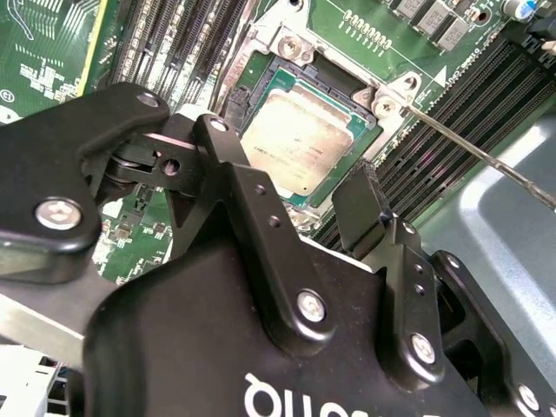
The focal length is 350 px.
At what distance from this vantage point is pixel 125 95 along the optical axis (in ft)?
0.335

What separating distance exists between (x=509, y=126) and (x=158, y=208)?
0.173 m

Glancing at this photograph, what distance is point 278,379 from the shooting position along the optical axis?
0.062 m

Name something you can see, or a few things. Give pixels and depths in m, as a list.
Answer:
- thin metal lever [470,148]: 0.112 m
- cpu [300,139]: 0.150 m

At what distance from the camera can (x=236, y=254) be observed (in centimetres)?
8.0

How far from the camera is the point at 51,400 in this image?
211mm

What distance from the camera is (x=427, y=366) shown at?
7.3 cm

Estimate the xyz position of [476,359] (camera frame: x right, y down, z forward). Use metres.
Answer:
(0.061, 0.046, 0.104)

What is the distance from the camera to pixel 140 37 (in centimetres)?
12.5

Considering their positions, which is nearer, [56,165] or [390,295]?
[56,165]

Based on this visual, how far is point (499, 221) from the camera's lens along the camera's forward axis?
158mm

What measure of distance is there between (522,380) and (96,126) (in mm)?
129

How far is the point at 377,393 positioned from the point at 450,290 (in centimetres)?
6.4

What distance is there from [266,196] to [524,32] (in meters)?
0.114

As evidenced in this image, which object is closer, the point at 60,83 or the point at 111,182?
the point at 111,182

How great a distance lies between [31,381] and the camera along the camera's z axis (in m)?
0.215

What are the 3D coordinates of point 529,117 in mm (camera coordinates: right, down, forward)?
(115, -41, 154)

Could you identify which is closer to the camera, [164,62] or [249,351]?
[249,351]
